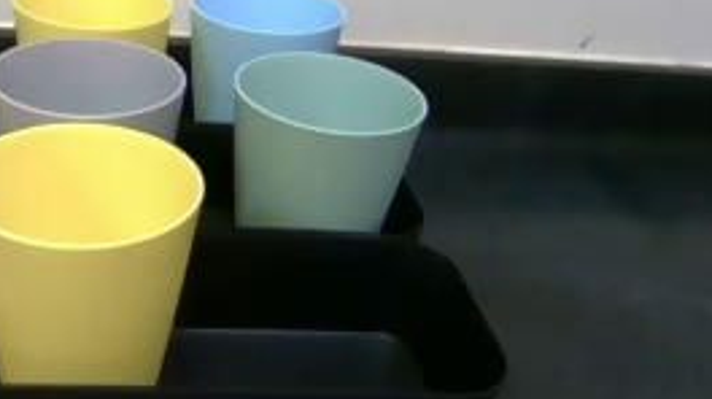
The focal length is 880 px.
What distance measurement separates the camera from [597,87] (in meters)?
0.54

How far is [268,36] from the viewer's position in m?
0.39

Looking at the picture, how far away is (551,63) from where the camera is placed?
0.53 m

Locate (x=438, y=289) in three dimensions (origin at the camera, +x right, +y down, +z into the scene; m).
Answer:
(0.029, 0.034, 0.336)

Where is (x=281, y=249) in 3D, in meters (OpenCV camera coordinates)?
(-0.028, 0.019, 0.325)

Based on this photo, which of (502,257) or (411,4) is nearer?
(502,257)

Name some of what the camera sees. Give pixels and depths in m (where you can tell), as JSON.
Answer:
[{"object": "tray", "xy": [319, 338], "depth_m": 0.347}, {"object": "grey cup", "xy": [87, 82], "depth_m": 0.350}, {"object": "light blue cup", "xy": [268, 17]}, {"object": "pale green cup", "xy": [330, 133], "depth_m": 0.317}, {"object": "yellow cup", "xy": [79, 246]}]

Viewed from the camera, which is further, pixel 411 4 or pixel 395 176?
pixel 411 4

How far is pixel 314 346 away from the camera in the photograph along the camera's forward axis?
34.2 cm

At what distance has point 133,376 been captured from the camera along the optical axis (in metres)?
0.27

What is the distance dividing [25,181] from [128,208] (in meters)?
0.04

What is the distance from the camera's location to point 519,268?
427 millimetres

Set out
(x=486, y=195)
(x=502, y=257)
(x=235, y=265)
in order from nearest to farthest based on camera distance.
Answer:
(x=235, y=265), (x=502, y=257), (x=486, y=195)

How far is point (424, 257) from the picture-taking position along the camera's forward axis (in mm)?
336

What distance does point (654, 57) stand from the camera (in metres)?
0.56

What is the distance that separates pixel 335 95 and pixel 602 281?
157 mm

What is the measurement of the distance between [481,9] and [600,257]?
15.6 cm

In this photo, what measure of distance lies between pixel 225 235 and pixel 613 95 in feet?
1.01
